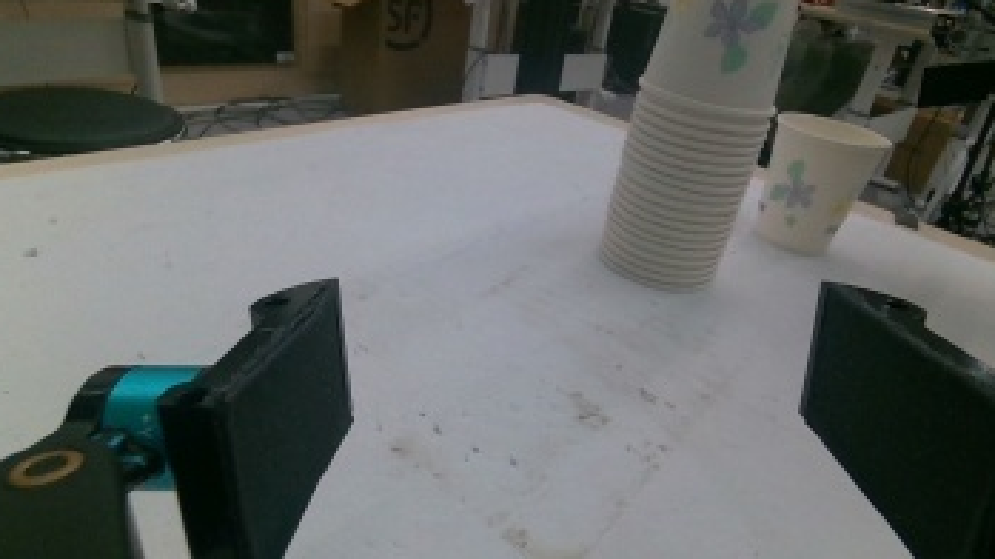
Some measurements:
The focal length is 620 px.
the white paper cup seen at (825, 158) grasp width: 6 centimetres.
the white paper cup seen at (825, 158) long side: 10 centimetres.
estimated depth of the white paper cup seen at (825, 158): 39 centimetres.
